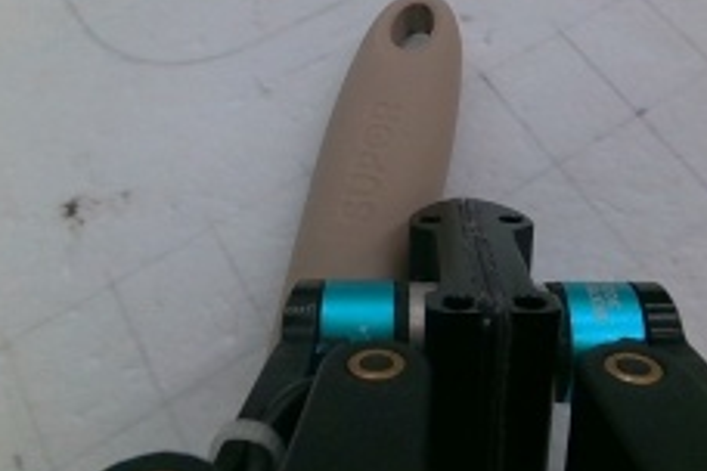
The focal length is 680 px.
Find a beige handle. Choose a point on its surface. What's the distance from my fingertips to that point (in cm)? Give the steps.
Where the fingertips would meet: pixel (457, 270), depth ~ 11.4 cm
Beige handle: pixel (389, 140), depth ~ 9.6 cm
Ahead = object depth - fingertip depth = 9.6 - 11.4 = -1.8 cm
Right of the fingertips ~ -1.1 cm
Down from the fingertips ~ -2.0 cm
Straight-line distance = sqrt(ahead**2 + right**2 + down**2) = sqrt((-1.8)**2 + (-1.1)**2 + (-2.0)**2) = 2.9 cm
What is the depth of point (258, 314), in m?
0.113
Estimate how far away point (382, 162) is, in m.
0.095
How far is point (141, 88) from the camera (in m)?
0.134
